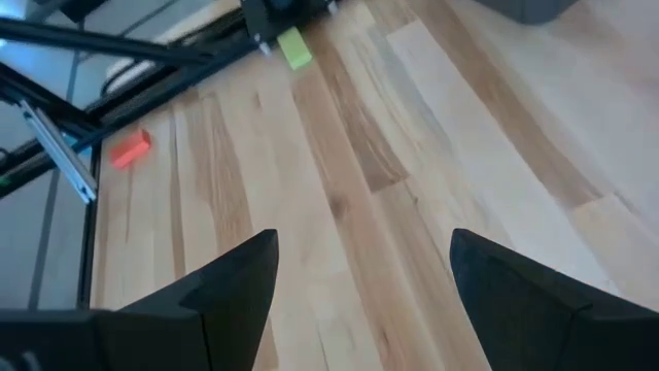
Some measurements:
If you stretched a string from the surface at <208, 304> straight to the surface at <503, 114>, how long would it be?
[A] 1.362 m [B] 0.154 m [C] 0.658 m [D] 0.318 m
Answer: [D]
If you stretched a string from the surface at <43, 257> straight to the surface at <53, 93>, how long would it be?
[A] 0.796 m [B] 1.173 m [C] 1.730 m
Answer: [C]
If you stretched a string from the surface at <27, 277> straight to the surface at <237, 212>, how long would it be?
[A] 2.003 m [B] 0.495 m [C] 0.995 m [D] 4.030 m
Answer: [A]
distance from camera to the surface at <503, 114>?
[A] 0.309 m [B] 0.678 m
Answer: [A]
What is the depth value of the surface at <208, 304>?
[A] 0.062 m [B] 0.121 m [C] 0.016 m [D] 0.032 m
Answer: [A]
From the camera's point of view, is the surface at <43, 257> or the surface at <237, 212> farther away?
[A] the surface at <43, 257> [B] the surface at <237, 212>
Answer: [A]
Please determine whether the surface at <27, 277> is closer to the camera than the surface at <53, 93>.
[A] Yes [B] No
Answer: [B]
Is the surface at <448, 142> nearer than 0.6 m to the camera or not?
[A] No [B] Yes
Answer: [B]
